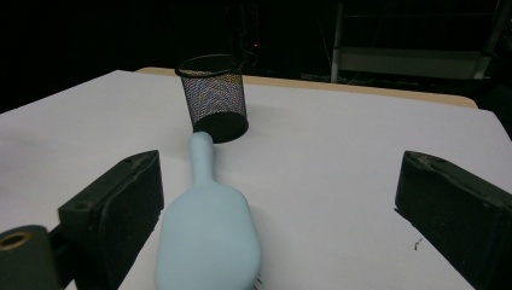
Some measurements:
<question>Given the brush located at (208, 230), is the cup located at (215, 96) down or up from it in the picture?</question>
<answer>up</answer>
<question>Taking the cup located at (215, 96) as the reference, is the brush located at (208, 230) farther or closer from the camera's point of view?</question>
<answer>closer</answer>
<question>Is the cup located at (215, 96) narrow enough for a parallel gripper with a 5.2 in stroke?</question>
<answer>yes</answer>
